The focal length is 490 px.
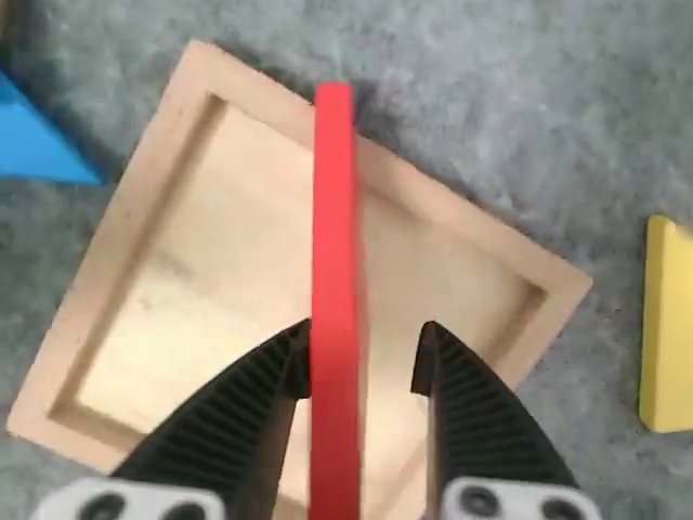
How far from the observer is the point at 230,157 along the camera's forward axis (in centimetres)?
13.5

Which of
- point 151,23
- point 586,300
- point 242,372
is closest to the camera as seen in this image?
point 242,372

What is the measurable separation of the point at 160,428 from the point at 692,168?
5.98 inches

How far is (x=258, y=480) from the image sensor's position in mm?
85

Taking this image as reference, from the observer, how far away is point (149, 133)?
0.411ft

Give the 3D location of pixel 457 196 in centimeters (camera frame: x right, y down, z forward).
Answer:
(3.1, -1.5, 13.2)

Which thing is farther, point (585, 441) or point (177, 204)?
point (585, 441)

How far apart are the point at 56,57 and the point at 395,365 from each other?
0.416ft

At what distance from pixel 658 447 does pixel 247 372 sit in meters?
0.142

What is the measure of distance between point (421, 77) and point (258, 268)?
6.9 centimetres

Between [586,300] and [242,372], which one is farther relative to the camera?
[586,300]

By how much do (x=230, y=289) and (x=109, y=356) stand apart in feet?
0.138

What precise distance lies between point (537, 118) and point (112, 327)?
13.6cm

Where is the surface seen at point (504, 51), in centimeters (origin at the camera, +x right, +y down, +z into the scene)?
(4.3, -5.4, 13.1)

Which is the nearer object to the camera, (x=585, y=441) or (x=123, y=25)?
(x=123, y=25)

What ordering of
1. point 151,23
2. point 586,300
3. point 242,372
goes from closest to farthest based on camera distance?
point 242,372 < point 151,23 < point 586,300

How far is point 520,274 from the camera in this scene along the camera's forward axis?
14.1cm

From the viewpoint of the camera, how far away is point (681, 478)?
0.164 m

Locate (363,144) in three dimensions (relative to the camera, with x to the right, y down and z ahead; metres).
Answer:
(0.006, -0.028, 0.128)

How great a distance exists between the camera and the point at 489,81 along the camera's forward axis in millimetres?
132

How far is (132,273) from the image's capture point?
14.2 cm

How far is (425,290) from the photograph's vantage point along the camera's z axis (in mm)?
143

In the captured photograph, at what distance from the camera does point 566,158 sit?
0.138 metres
